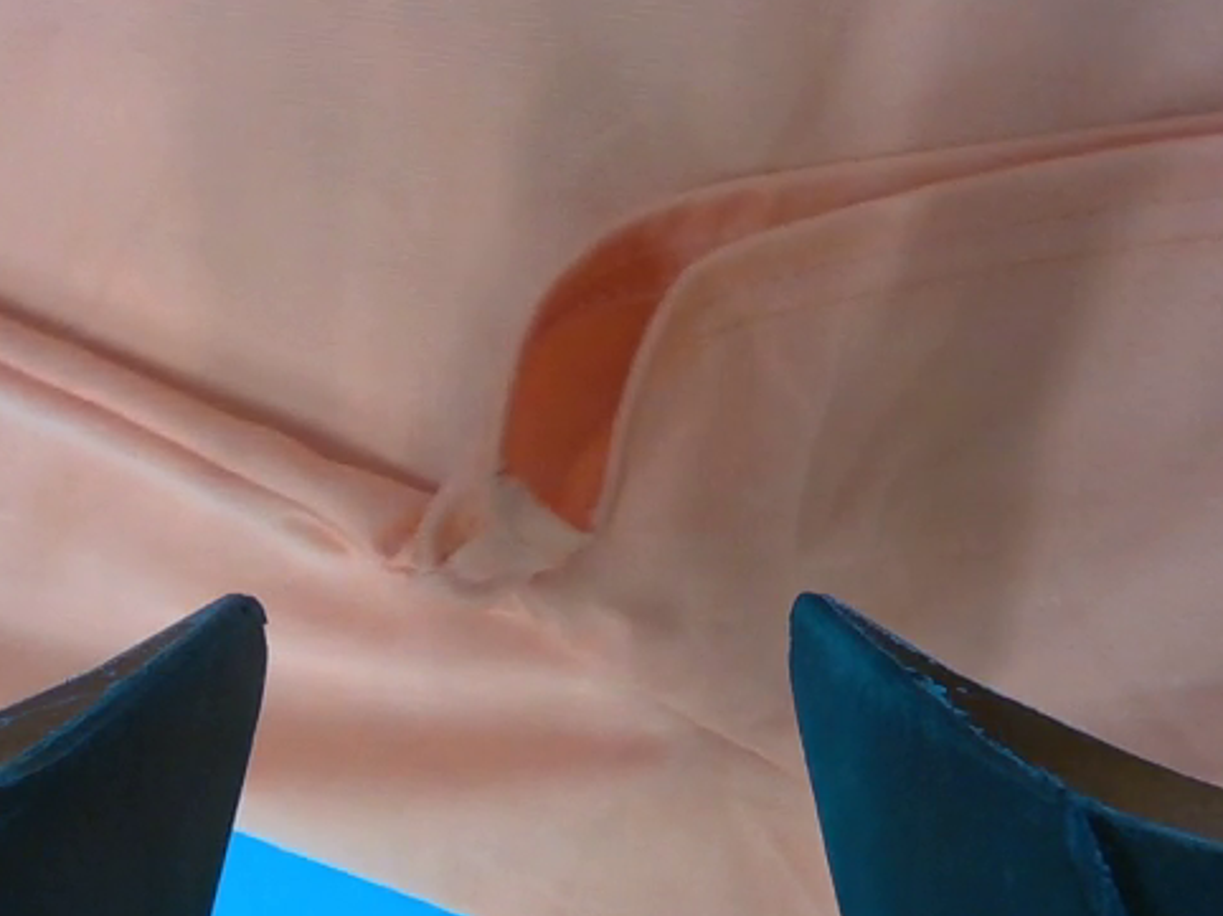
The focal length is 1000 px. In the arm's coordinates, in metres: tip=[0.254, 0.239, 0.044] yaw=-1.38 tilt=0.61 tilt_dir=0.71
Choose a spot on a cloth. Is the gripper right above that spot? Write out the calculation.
Cloth: pixel (171, 191)
Where the gripper would land: (582, 540)
Gap right in the image ≈ -0.077 m
Gap up in the image ≈ 0.057 m
Image right, in the arm's axes = (cos(yaw), sin(yaw)) = (cos(-1.38), sin(-1.38)) = (0.190, -0.982)
Image up, in the arm's axes = (-sin(yaw), cos(yaw)) = (0.982, 0.190)
Move = gap right * image right + gap up * image up = -0.077 * (0.190, -0.982) + 0.057 * (0.982, 0.190) = (0.041, 0.086) m
New position = tip + move = (0.254, 0.239) + (0.041, 0.086) = (0.295, 0.325) m
Distance to move = sqrt(0.041^2 + 0.086^2) = 0.095 m
Lined up (within 0.02 m)? 0.095 >= 0.02, so no
